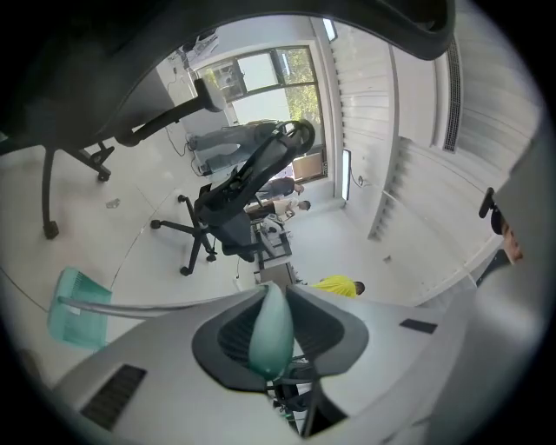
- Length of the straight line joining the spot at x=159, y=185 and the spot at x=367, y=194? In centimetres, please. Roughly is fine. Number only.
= 510
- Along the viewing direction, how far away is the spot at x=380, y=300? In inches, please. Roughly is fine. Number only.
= 113
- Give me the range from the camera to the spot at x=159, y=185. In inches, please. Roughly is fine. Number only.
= 46
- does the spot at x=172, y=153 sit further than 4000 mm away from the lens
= no
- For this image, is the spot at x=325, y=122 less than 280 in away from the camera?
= yes
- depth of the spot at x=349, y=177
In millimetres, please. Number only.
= 3665
